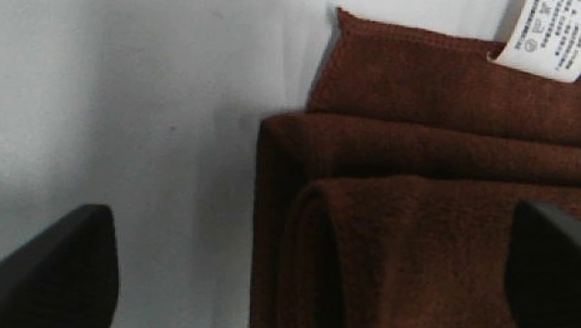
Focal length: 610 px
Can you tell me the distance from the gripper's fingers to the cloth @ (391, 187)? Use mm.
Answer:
Approx. 27 mm
